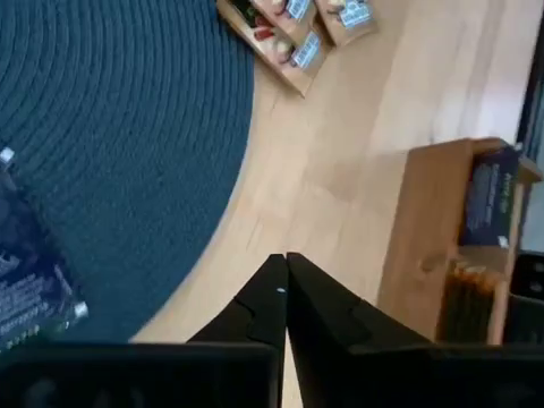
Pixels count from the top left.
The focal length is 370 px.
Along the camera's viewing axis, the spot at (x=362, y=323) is 66 mm out.
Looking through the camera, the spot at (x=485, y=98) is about 364 mm away.
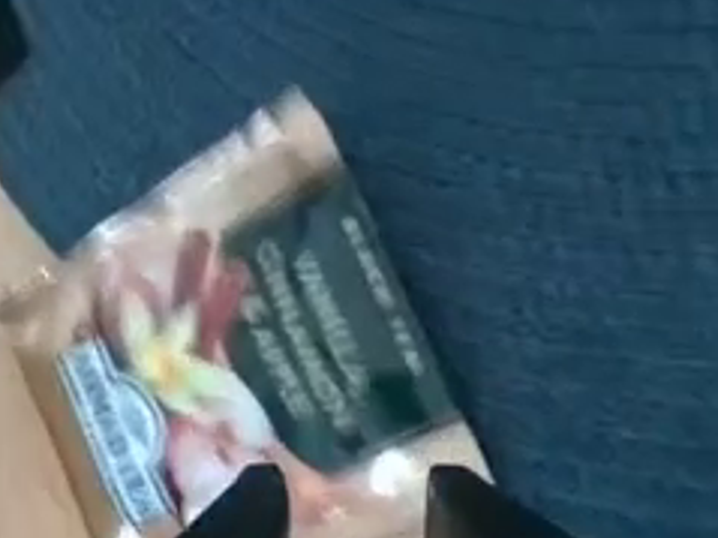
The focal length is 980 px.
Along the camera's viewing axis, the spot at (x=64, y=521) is 179 mm out.
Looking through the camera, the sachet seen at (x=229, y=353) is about 159 mm away.
